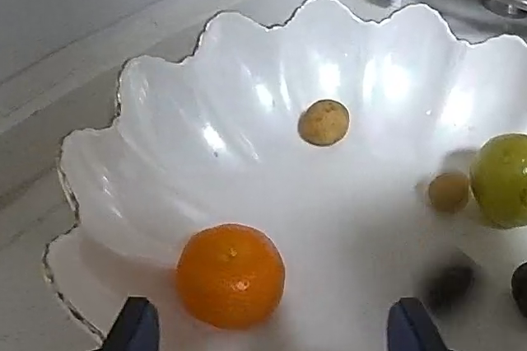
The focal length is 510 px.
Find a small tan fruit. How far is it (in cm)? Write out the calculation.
Position in the image: (324, 120)
Edge pixels: (297, 122), (349, 122)
Size in pixels = 349 - 297 = 52 px
True size: about 2.9 cm
Distance from the camera = focal length * true size / size in pixels = 510 * 2.9 / 52 = 28.4 cm
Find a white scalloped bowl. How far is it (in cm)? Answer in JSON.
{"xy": [197, 81], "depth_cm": 26.2}
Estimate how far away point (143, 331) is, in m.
0.10
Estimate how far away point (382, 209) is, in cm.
26.3
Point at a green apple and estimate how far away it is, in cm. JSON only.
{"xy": [515, 180], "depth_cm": 22.6}
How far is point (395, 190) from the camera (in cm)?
27.0
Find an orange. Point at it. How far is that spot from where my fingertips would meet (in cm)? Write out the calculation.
Where the fingertips would meet: at (272, 309), depth: about 13.1 cm
Orange: at (228, 276), depth: about 19.5 cm
Forward = object depth - fingertip depth = 19.5 - 13.1 = 6.4 cm
Right of the fingertips: about -1.7 cm
Down from the fingertips: about 0.4 cm
Straight-line distance = sqrt(forward^2 + right^2 + down^2) = sqrt(6.4^2 + (-1.7)^2 + 0.4^2) = 6.6 cm
